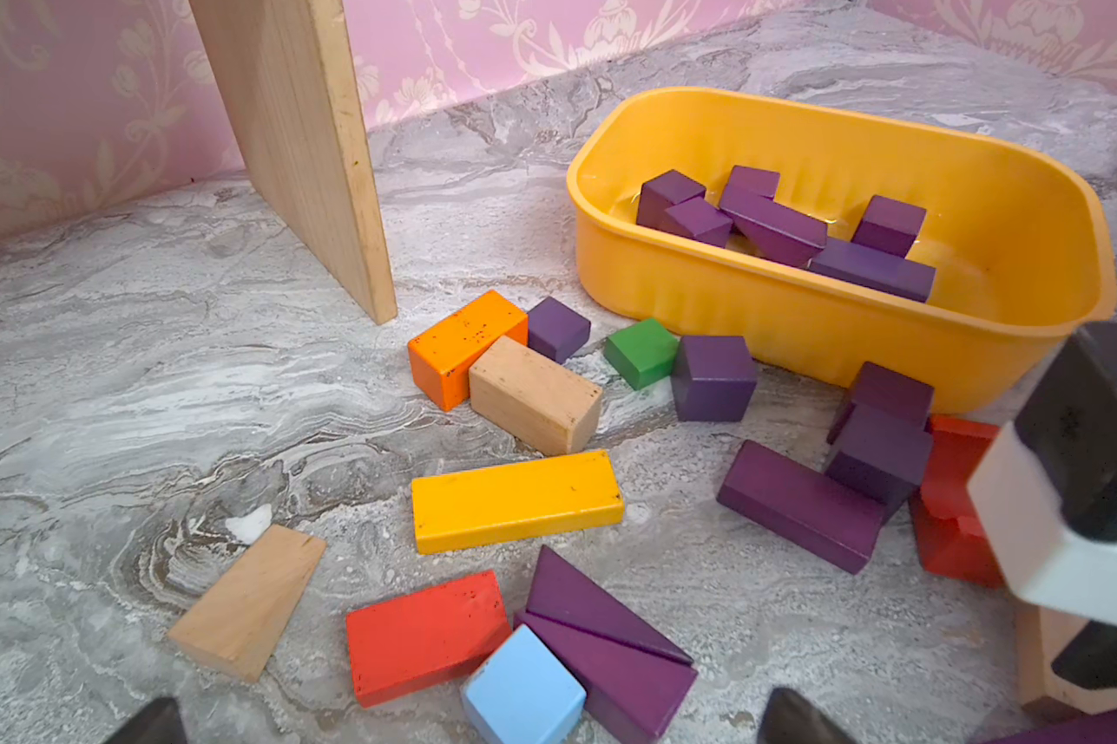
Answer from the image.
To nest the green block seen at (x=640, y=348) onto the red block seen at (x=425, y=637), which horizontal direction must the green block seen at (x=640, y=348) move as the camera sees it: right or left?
left
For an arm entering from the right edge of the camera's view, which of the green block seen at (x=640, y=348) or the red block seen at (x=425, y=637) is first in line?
the green block
